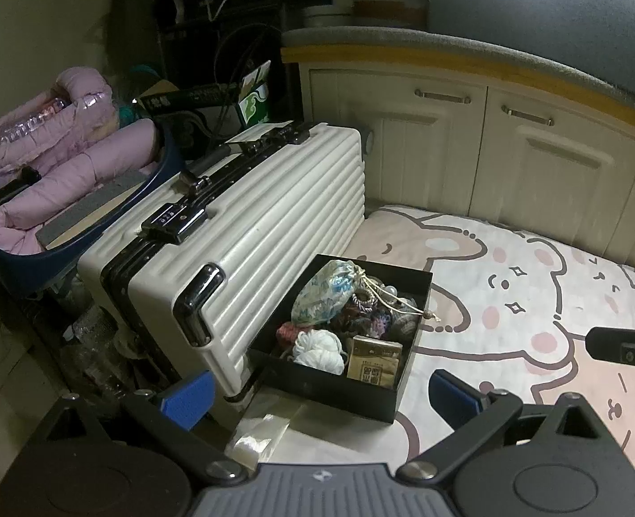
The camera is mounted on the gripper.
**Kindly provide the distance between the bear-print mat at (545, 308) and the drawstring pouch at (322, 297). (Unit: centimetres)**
37.9cm

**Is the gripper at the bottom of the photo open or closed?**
The gripper is open, with its two fingers spread apart.

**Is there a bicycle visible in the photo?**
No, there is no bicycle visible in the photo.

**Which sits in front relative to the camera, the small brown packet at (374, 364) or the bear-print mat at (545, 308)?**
the small brown packet

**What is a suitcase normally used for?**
A suitcase is normally used for carrying clothes and personal belongings when travelling.

